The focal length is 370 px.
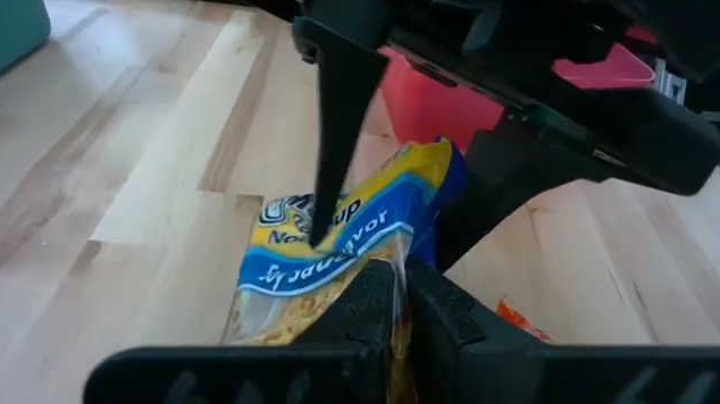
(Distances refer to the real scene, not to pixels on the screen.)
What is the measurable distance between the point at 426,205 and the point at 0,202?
0.807 feet

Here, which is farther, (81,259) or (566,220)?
(566,220)

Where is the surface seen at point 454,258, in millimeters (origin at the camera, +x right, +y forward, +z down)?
(38, 146, 22)

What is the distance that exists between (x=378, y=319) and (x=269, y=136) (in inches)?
8.99

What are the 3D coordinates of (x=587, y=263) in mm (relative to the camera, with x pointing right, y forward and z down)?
(140, 224, 38)

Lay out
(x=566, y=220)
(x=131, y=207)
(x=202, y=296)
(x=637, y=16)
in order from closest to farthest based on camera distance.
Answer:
(x=637, y=16) → (x=202, y=296) → (x=131, y=207) → (x=566, y=220)

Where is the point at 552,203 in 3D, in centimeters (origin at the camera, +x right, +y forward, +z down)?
(13.5, 25.5, 0.1)

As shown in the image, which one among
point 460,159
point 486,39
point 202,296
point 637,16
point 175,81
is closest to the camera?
point 637,16

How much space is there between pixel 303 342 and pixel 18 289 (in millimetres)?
199

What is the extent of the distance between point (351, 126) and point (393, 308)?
2.58 inches

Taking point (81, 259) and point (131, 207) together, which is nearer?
point (81, 259)

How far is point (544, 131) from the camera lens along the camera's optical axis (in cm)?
12.6

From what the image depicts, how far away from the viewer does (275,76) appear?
0.325 m

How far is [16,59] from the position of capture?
294mm

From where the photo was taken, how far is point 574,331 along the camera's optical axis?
0.193 m

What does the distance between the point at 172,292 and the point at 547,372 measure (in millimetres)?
191

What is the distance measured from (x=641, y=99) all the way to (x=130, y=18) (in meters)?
0.433

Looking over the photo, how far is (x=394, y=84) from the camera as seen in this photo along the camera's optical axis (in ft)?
0.857

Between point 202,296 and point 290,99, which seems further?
point 290,99

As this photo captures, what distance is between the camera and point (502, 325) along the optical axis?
0.211ft

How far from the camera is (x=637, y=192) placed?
272mm

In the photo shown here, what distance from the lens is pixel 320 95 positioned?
0.380 feet

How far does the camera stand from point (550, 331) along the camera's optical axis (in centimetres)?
19.2
